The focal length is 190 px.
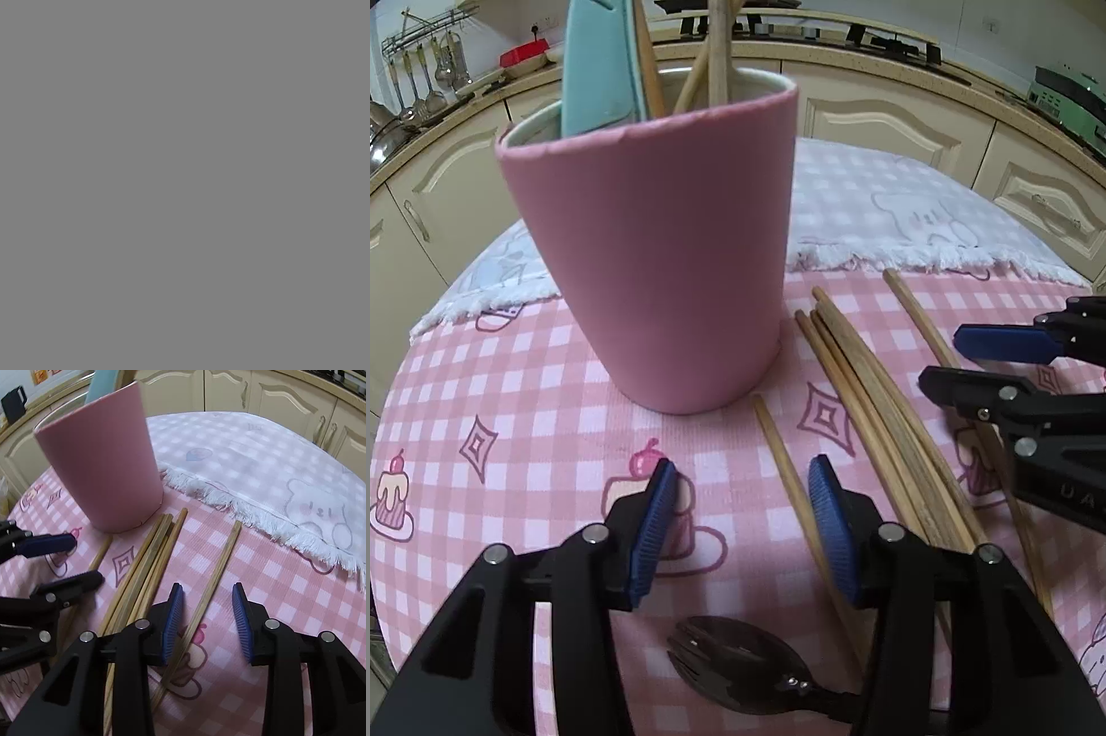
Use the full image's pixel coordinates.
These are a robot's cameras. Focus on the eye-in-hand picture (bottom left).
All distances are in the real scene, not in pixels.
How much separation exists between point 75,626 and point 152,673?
0.074 m

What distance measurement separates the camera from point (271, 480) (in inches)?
6.58

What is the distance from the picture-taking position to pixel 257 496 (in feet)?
0.525

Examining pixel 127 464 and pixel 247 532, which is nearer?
pixel 127 464

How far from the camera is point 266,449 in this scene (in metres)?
0.193

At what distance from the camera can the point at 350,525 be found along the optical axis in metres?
0.132

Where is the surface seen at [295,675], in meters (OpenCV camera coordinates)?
(0.037, 0.044, 0.047)

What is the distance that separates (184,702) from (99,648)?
7.2 cm

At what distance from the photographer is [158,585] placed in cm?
13.7

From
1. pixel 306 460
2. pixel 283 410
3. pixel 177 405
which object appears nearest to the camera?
pixel 306 460

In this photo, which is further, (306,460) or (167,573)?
(306,460)

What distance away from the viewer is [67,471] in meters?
0.099

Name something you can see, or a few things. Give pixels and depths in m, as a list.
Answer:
- white fringed cloth (283, 476): 0.168 m

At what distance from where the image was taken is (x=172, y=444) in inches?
8.52

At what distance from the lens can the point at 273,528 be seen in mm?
140

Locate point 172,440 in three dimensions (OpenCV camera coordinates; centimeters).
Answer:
(-1.9, -15.1, 22.2)

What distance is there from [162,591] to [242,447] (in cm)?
18.9

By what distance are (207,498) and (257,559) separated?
7.1cm
